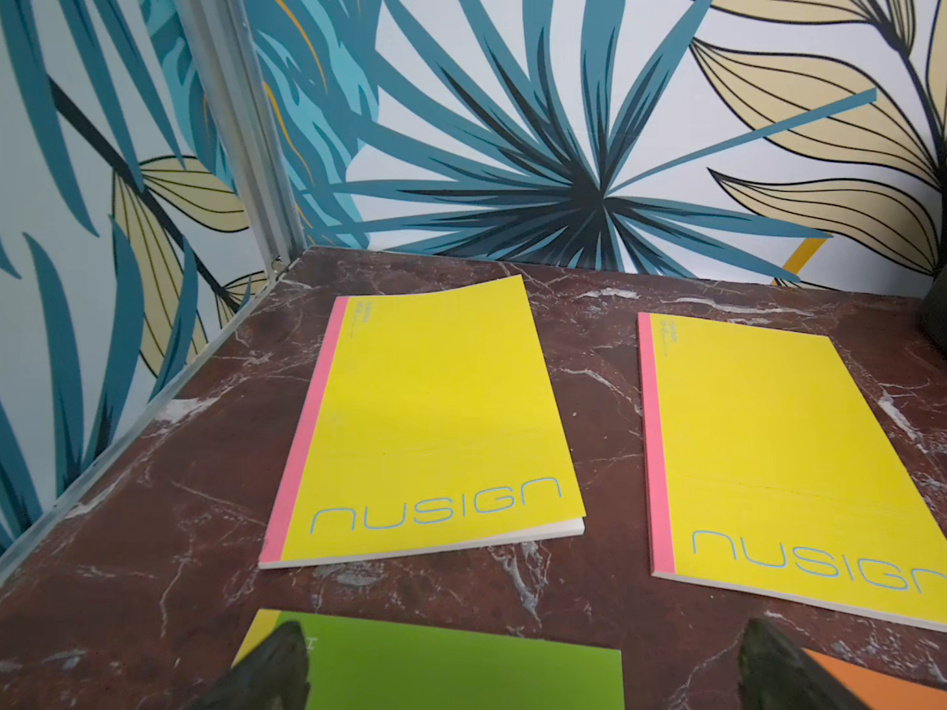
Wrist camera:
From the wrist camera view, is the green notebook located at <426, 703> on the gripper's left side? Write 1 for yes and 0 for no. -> 1
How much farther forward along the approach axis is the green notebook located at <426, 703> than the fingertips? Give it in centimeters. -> 3.2 centimeters
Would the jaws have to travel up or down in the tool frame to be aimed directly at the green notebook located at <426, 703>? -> down
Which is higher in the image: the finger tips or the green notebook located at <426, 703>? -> the finger tips
